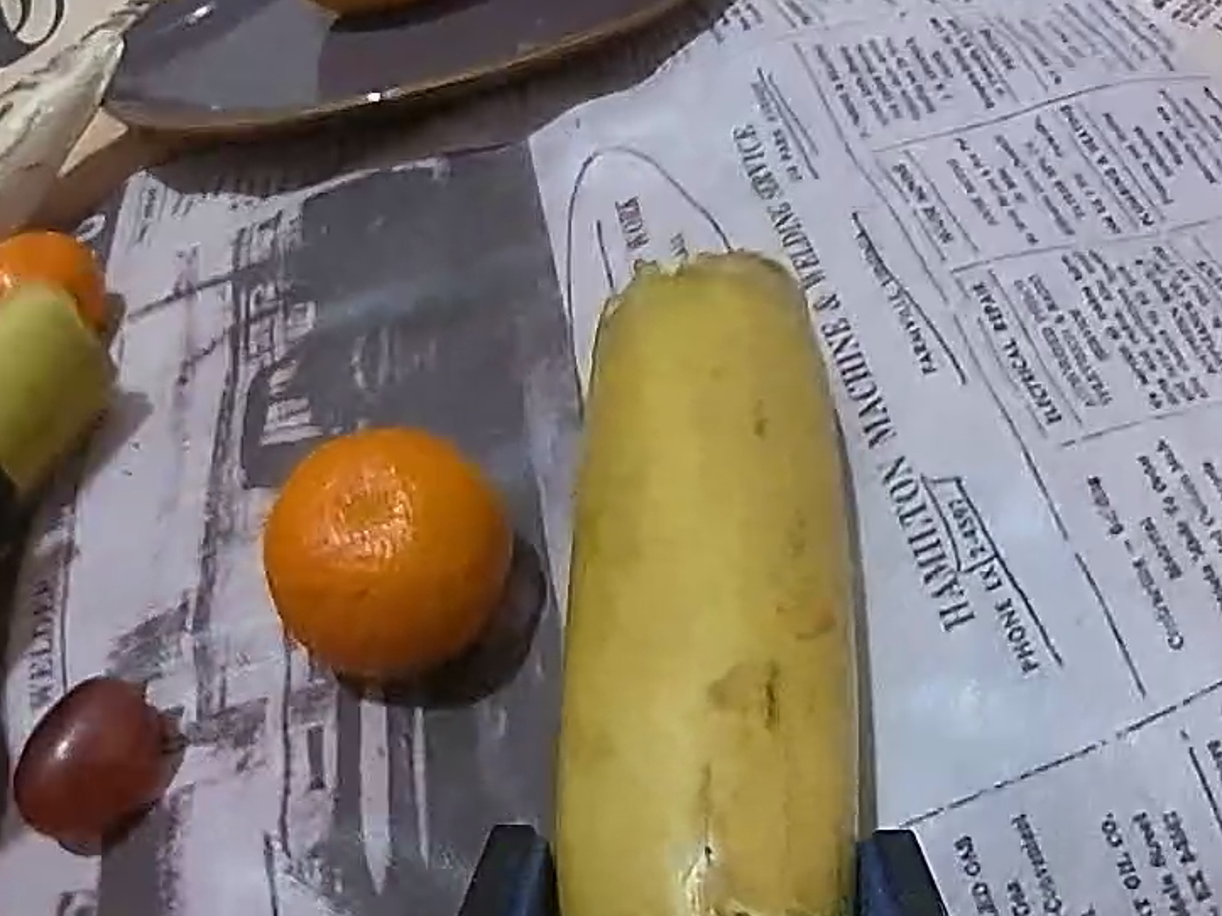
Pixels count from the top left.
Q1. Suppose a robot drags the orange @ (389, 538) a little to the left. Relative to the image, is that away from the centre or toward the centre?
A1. away from the centre

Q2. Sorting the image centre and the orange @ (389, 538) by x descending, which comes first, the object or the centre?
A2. the centre

